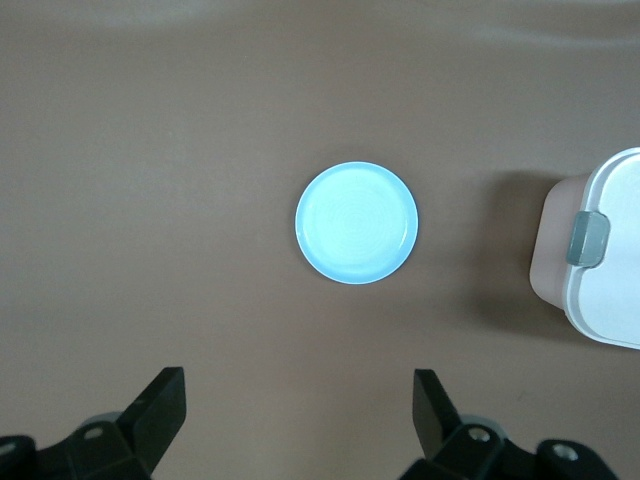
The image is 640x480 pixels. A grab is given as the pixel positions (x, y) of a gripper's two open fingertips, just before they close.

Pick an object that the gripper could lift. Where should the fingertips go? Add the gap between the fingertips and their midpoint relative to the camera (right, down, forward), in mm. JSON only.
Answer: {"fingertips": [[371, 195], [393, 158]], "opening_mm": 66, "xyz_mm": [91, -104, 596]}

